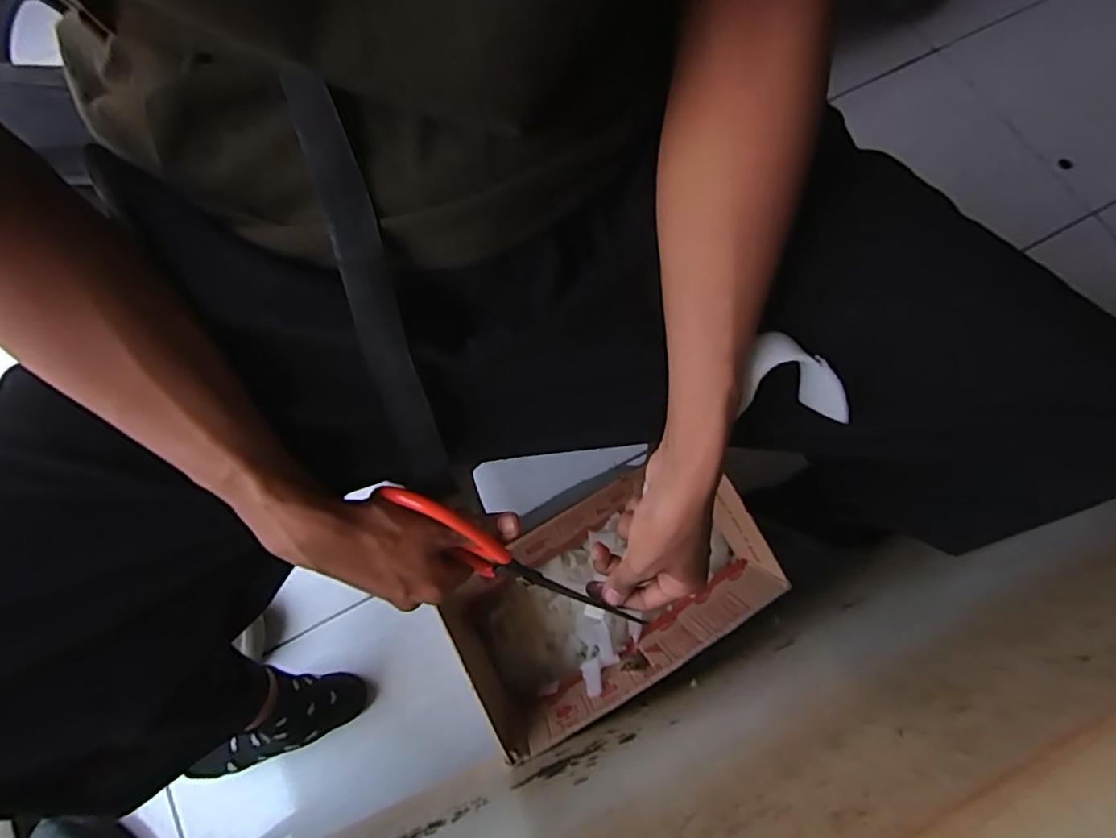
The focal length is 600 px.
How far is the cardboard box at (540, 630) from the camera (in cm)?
62.1
